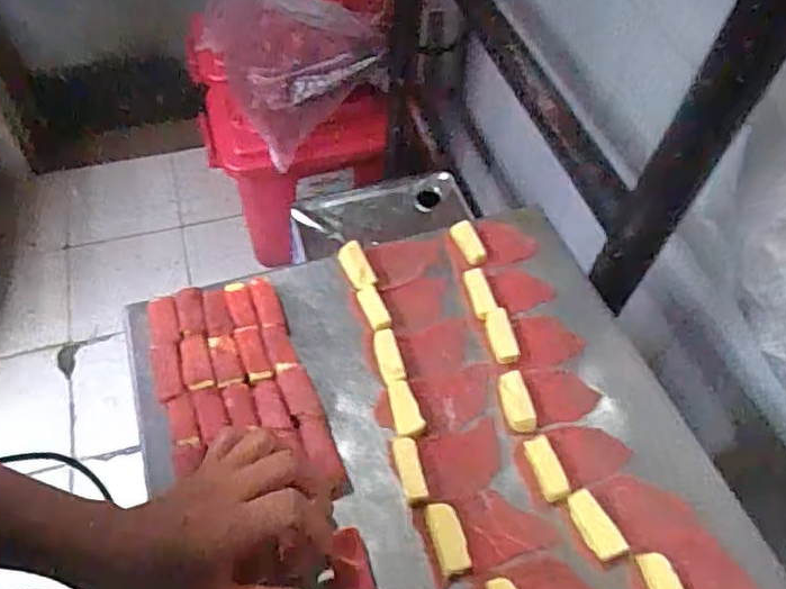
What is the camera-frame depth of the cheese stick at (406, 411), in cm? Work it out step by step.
Opposite edges: (400, 380), (413, 437)
Real span parallel to the image plane ≈ 4.7 cm
Span in pixels = sqrt((413 - 400)^2 + (437 - 380)^2) = 58 px
Focal length ≈ 640 px
Depth = focal length * real span / span in pixels = 640 * 4.7 / 58 = 51.9 cm
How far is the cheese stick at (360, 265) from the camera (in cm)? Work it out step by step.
Opposite edges: (345, 244), (368, 287)
Real span parallel to the image plane ≈ 4.6 cm
Span in pixels = sqrt((368 - 345)^2 + (287 - 244)^2) = 49 px
Depth = focal length * real span / span in pixels = 640 * 4.6 / 49 = 60.1 cm
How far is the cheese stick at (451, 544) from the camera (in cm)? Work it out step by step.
Opposite edges: (436, 502), (459, 575)
Real span parallel to the image plane ≈ 5.5 cm
Span in pixels = sqrt((459 - 436)^2 + (575 - 502)^2) = 77 px
Depth = focal length * real span / span in pixels = 640 * 5.5 / 77 = 45.7 cm
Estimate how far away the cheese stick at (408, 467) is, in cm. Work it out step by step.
Opposite edges: (399, 437), (416, 504)
Real span parallel to the image plane ≈ 5.4 cm
Span in pixels = sqrt((416 - 399)^2 + (504 - 437)^2) = 69 px
Depth = focal length * real span / span in pixels = 640 * 5.4 / 69 = 50.1 cm
